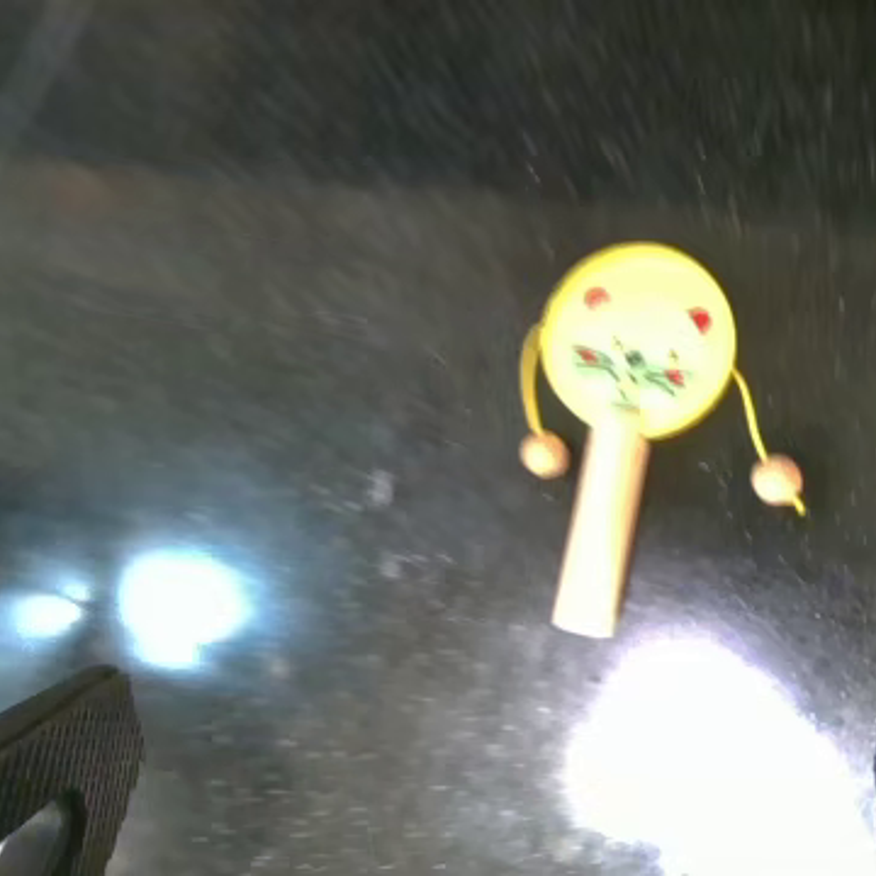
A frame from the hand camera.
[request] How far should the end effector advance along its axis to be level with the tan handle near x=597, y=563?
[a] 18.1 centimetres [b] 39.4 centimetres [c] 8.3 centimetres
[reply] c
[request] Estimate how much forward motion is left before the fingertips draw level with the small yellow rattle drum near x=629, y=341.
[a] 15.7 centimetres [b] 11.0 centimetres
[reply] b
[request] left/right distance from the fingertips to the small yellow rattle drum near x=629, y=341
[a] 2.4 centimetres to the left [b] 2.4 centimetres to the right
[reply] b
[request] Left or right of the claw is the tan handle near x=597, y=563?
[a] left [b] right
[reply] b
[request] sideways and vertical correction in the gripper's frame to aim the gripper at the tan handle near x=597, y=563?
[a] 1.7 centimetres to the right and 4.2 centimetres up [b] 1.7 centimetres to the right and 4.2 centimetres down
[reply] b
